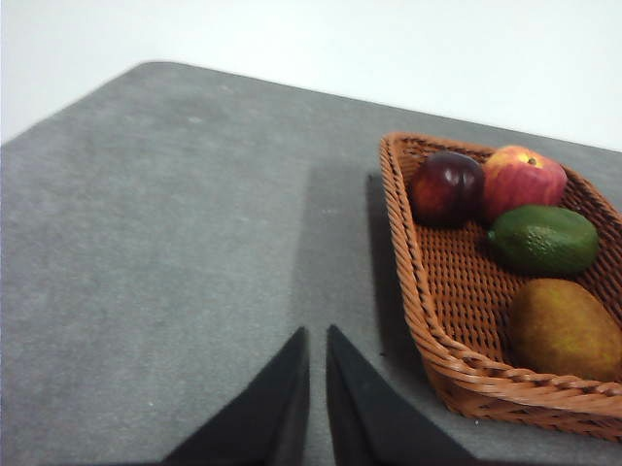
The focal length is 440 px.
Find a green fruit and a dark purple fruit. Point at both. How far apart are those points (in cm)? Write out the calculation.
Green fruit: pixel (541, 238), depth ≈ 32.6 cm
Dark purple fruit: pixel (447, 188), depth ≈ 36.0 cm
Offset in the image plane ≈ 7.1 cm
Depth offset = 36.0 - 32.6 = 3.4 cm
Total distance = √(offset in the image plane² + depth offset²) = √(7.1² + 3.4²) = 7.9 cm
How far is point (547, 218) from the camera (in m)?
0.333
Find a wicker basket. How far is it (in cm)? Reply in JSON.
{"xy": [427, 320], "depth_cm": 21.5}
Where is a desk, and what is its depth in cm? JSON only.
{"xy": [147, 253], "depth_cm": 30.7}
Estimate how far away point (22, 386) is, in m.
0.212
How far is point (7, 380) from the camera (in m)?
0.213
